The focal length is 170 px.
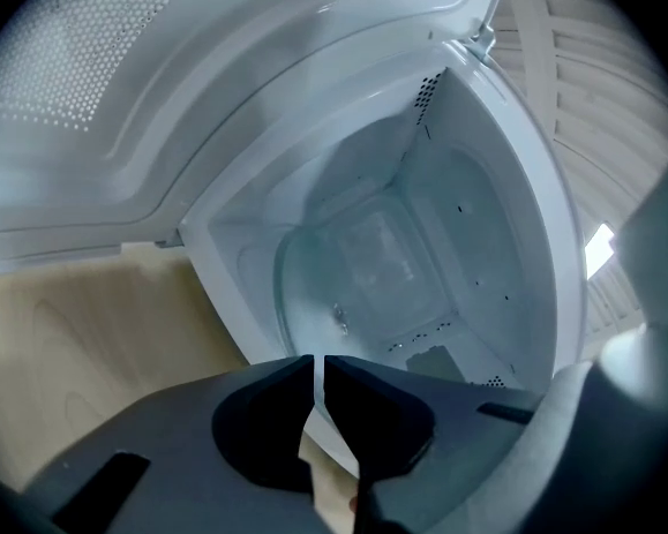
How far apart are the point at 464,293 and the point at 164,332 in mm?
386

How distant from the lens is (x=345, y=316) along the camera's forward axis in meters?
0.259

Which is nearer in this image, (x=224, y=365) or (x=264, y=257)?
(x=224, y=365)

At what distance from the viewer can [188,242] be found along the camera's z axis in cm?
9.6

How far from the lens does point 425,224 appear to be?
0.284 metres

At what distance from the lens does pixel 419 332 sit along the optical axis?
0.334 metres

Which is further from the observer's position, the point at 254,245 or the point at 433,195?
the point at 433,195

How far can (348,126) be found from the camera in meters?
0.081

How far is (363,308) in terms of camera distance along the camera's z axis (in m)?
0.368

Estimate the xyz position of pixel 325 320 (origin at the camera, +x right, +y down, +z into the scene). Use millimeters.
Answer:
(-10, 67, 213)

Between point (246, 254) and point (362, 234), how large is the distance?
0.258m

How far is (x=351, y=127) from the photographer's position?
83 mm

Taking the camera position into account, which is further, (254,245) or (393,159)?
(393,159)

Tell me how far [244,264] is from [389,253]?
0.942 ft

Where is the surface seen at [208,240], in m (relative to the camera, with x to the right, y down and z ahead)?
(-0.081, -0.018, 0.096)

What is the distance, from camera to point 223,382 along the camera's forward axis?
0.057 meters

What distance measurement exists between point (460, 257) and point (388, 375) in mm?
254
